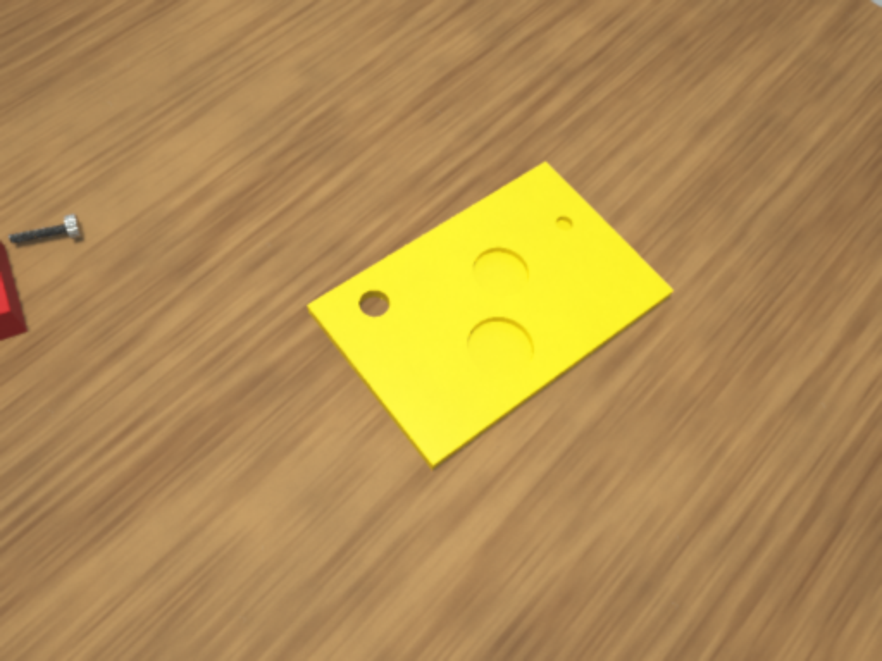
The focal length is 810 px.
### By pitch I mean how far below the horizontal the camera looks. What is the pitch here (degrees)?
63 degrees

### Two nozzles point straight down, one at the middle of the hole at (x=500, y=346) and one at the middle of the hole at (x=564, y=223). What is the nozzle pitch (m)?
0.10 m

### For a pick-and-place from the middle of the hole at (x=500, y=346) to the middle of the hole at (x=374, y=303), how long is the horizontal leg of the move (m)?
0.08 m

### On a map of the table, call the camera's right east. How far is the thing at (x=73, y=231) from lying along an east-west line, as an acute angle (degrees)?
17 degrees

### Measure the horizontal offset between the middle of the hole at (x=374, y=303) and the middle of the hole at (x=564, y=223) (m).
0.13 m

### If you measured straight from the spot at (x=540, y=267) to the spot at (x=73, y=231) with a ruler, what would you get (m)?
0.28 m

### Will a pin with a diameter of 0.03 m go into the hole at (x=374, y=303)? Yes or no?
no

